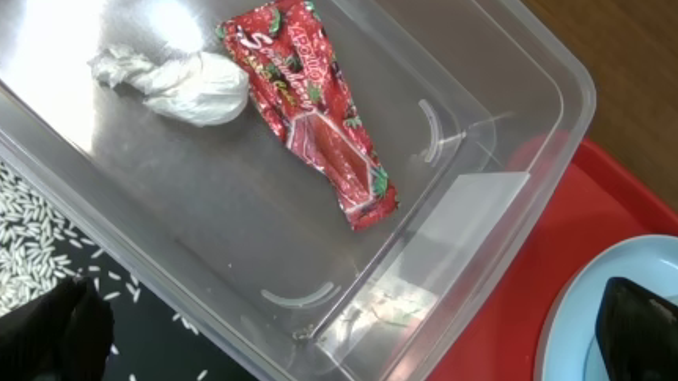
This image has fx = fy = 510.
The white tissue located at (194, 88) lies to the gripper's left.
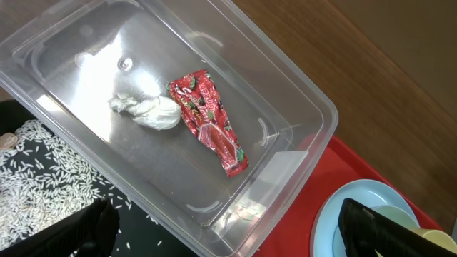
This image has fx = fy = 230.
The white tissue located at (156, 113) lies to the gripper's left.
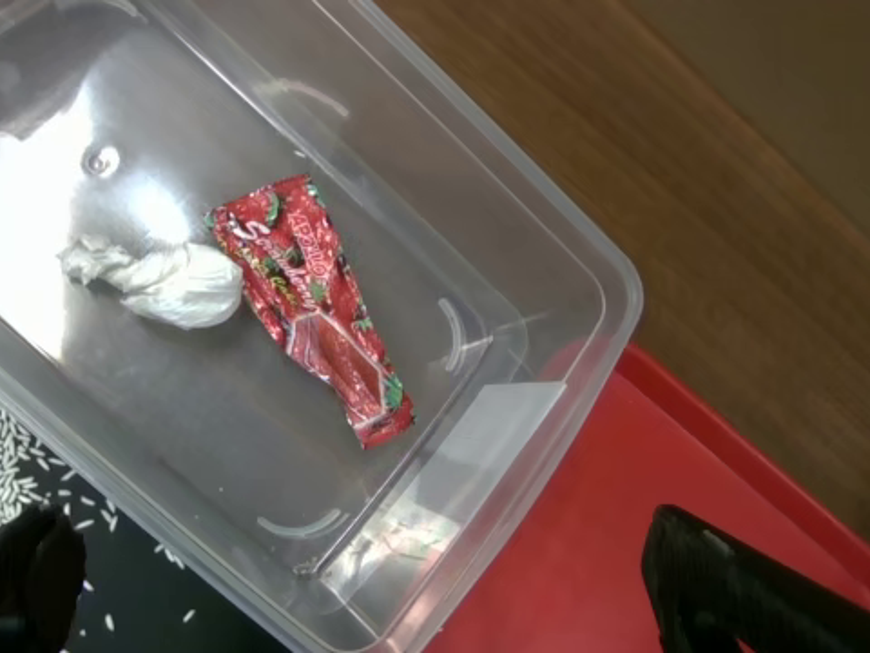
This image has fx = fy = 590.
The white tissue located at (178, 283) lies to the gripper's left.
